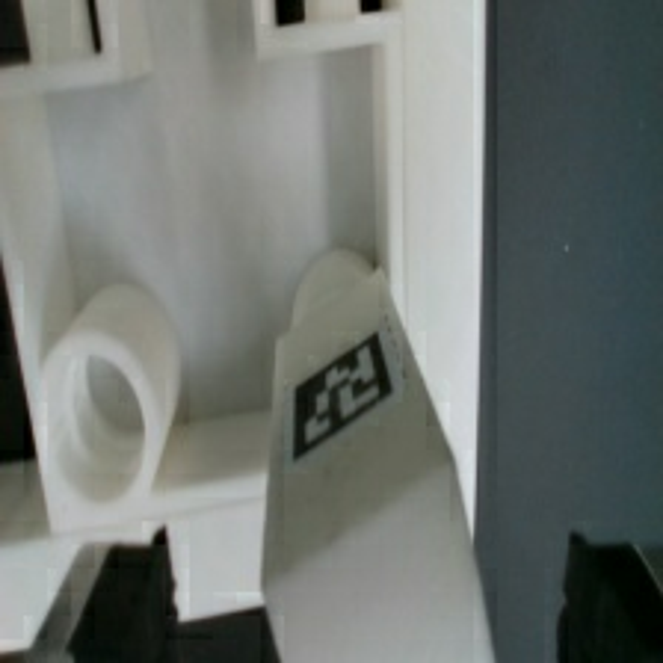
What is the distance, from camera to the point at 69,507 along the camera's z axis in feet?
0.437

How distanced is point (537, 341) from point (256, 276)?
0.330 ft

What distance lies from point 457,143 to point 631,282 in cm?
8.8

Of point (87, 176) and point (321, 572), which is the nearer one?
point (321, 572)

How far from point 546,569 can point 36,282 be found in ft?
0.611

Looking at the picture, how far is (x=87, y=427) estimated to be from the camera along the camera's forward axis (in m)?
0.145

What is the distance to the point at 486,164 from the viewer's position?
155 millimetres

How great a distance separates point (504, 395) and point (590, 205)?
4.6 centimetres

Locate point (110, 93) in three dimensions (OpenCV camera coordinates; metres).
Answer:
(-0.067, -0.039, 0.140)

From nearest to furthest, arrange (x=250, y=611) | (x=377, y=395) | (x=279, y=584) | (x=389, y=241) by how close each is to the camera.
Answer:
(x=279, y=584), (x=377, y=395), (x=389, y=241), (x=250, y=611)

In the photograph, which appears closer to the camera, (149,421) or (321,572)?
(321,572)

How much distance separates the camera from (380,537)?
0.070m

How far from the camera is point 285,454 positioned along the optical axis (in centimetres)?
9.1

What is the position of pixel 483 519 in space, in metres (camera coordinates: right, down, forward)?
(0.057, 0.042, 0.180)

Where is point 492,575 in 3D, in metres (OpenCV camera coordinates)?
(0.062, 0.056, 0.186)

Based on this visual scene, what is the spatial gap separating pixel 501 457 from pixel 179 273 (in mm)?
122

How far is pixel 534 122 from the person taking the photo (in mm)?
154

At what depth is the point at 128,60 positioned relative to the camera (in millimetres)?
121

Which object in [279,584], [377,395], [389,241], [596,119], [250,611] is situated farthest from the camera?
[250,611]

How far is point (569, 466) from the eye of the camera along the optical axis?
7.06 inches

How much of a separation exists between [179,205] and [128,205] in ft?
0.050

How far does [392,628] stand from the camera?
2.85 inches
